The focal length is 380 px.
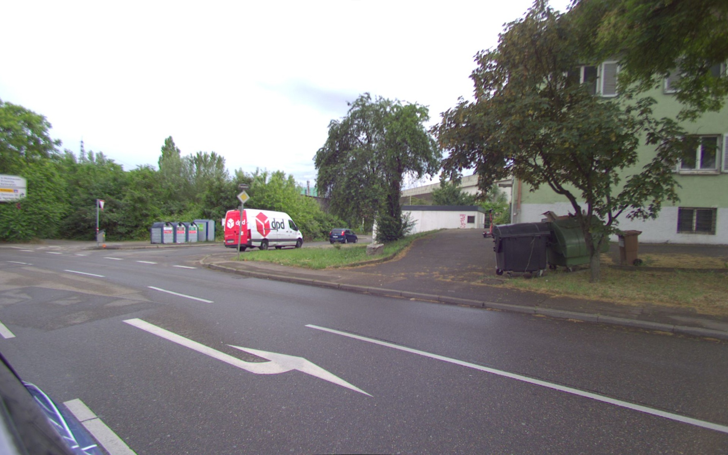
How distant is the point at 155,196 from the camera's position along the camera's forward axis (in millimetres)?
42192

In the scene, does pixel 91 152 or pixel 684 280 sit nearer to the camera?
pixel 684 280

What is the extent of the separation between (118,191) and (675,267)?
44.3 meters

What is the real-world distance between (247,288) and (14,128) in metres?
28.7

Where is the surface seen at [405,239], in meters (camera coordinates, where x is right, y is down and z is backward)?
(2.28, 0.65, -18.47)

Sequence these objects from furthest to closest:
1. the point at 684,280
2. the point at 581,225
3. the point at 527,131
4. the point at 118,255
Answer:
the point at 118,255 > the point at 581,225 > the point at 684,280 > the point at 527,131

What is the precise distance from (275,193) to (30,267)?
86.5 feet

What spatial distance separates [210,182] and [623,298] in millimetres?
36654

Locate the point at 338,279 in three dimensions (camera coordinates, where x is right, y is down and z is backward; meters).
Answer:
(-0.59, 1.52, -11.10)

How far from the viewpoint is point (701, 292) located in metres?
7.66

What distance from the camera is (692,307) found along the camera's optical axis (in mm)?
6874

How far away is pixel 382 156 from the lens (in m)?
17.8

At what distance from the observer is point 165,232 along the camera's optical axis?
29361 mm

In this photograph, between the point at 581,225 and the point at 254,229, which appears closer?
the point at 581,225

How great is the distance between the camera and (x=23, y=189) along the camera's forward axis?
90.6ft

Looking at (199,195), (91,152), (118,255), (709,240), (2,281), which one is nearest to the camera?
(2,281)

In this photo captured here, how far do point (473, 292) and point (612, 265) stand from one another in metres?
4.32

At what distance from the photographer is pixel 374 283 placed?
10.3 meters

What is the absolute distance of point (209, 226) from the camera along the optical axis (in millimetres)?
32628

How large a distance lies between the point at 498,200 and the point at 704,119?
40.4 meters

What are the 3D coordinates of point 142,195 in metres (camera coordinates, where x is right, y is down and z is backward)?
(-20.15, -2.84, -35.28)

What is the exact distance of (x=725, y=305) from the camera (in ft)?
22.5

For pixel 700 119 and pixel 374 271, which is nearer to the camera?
pixel 374 271
